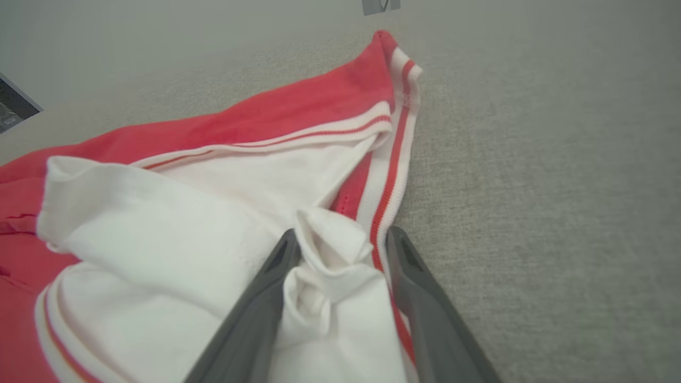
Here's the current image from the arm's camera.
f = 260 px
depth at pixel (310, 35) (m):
0.201
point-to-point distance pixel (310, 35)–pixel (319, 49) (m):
0.029
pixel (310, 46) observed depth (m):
0.190
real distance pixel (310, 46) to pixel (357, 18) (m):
0.043
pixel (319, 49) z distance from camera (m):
0.183
